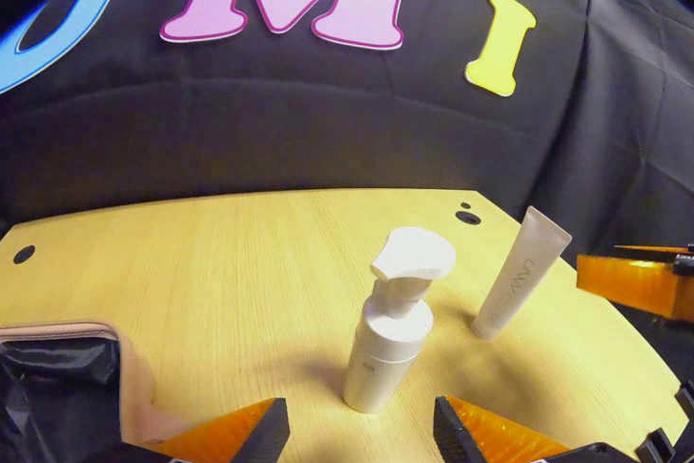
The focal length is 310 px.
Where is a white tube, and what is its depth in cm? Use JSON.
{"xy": [543, 239], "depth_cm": 25.1}
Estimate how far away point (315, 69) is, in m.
0.366
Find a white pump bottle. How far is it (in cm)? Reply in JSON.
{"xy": [417, 258], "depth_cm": 14.2}
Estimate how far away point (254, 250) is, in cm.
40.4
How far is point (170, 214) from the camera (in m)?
0.424
